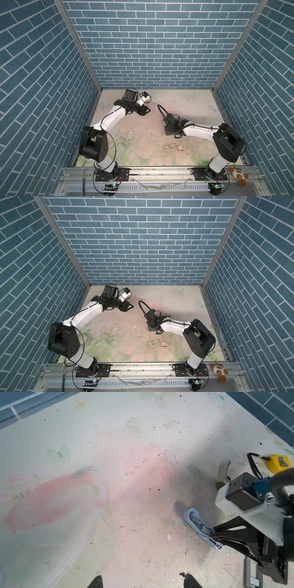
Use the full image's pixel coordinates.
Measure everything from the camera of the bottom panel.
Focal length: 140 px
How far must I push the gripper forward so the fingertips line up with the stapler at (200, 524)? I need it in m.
0.186 meters
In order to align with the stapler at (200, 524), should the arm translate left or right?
right
